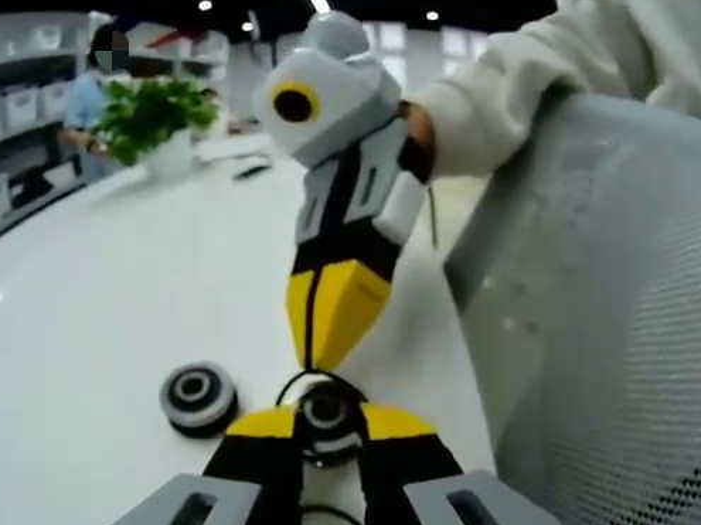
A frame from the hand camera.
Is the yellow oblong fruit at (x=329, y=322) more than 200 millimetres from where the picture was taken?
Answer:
No yellow oblong fruit in view, so I can't say.
What's the distance to the spot at (x=551, y=326) from the camera position? [mm] Reply in plain English.
Answer:
155 millimetres, roughly.
Find a small metal wheel. Give the pixel, then the depth in mm.
Answer:
(x=327, y=413), 123 millimetres
